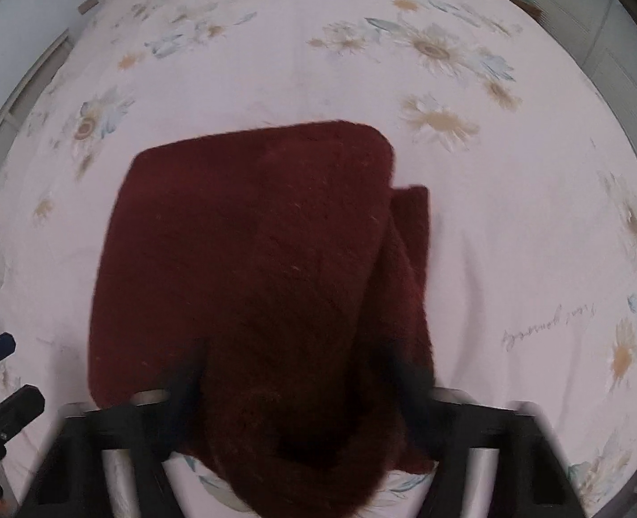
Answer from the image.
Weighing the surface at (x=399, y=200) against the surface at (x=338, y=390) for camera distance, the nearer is the surface at (x=338, y=390).
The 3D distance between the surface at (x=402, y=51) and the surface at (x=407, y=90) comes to 3.5 inches.
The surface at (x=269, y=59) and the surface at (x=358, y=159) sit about 10.1 inches from each other.
